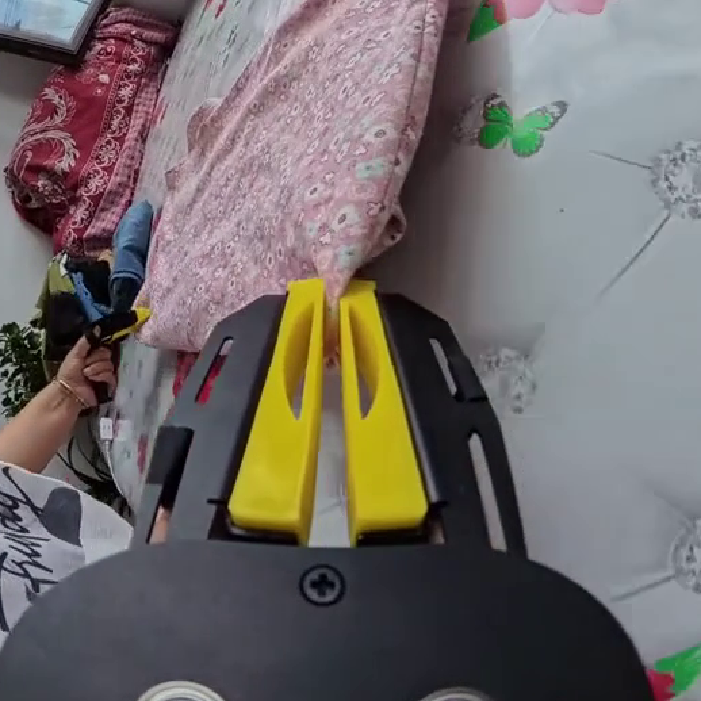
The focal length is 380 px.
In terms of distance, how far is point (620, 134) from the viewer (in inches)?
4.47

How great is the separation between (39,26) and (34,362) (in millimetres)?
1434

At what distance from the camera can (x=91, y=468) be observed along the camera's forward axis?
130.7 cm

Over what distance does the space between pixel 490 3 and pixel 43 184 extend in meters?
1.548

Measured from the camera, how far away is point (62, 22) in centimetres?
91.2

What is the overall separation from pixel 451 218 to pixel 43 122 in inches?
63.60

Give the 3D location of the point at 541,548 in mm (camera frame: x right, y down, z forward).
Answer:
(81, 85, 140)

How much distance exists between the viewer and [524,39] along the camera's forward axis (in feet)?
0.461

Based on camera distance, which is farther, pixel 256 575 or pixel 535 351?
pixel 535 351

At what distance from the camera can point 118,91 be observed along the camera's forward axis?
1.050 meters

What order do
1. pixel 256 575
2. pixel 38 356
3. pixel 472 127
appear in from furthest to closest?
1. pixel 38 356
2. pixel 472 127
3. pixel 256 575

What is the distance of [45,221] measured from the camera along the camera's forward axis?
3.972 ft

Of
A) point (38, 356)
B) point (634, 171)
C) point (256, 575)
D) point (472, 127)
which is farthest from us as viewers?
point (38, 356)

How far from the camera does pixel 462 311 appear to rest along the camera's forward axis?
170mm

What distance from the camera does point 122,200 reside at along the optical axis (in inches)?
44.58

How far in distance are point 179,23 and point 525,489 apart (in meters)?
1.927

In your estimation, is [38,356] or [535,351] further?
[38,356]

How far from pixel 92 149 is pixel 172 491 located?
1.534 metres

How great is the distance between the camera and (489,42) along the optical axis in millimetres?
156

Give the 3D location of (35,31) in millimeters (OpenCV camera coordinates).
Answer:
(-1304, -1289, 848)

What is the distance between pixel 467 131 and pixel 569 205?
2.76 inches

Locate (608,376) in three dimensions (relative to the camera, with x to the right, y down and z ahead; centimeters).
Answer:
(9.5, 1.2, 12.3)

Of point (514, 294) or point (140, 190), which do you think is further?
point (140, 190)
